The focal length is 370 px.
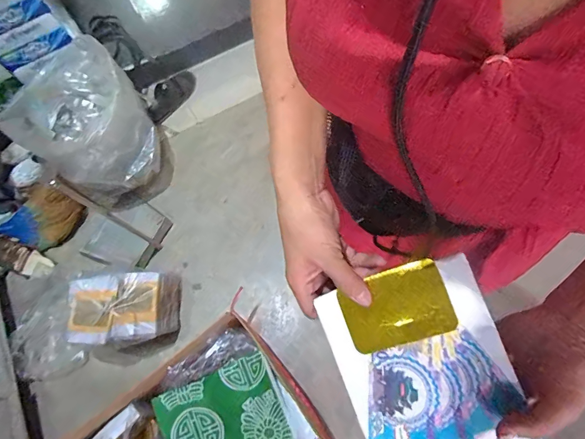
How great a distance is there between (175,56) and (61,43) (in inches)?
16.77

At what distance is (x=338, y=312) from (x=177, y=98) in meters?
1.432

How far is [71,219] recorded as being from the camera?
1371 millimetres

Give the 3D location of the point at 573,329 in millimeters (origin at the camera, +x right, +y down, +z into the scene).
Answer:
(233, 91, 309)

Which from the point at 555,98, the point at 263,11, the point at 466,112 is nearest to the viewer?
the point at 555,98

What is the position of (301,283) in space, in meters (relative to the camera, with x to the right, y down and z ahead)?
(0.008, 0.060, 0.345)

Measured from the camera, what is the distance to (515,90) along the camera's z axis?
158mm

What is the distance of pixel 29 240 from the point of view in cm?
131.9

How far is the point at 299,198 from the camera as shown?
33.4cm

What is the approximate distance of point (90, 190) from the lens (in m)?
1.296

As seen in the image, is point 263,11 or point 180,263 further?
point 180,263

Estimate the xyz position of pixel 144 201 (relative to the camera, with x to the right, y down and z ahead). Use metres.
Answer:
(-0.552, -0.067, 1.386)

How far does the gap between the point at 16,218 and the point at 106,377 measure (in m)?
0.653

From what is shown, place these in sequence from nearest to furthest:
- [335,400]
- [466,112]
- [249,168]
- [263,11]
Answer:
[466,112] → [263,11] → [335,400] → [249,168]

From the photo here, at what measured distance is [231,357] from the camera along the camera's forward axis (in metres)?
0.991

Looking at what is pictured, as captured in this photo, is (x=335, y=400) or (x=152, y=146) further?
(x=152, y=146)

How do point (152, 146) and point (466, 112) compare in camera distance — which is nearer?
point (466, 112)

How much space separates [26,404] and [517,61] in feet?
4.810

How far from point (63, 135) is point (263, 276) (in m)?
0.775

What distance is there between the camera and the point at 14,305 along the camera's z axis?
1214mm

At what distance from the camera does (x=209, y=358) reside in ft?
3.129

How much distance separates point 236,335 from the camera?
99.4cm

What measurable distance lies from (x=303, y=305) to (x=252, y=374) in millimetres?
743
